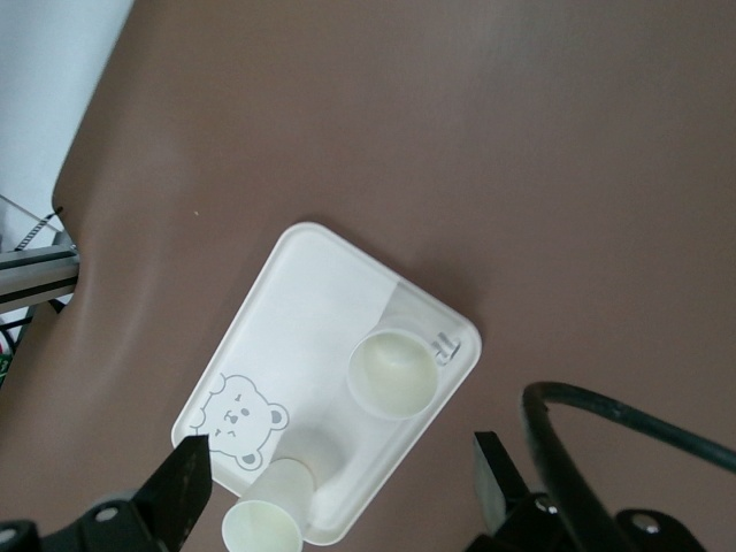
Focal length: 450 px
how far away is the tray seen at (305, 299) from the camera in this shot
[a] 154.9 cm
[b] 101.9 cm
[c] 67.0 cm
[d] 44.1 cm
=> d
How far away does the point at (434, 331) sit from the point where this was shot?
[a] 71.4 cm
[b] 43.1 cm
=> b
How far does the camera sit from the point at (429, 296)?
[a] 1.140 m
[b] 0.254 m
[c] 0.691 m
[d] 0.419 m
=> d
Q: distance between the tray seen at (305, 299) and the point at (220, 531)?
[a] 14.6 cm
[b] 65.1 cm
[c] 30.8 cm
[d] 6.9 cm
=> c
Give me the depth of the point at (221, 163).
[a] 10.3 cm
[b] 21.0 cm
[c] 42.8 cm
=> c
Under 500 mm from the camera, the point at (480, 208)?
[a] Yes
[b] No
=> a
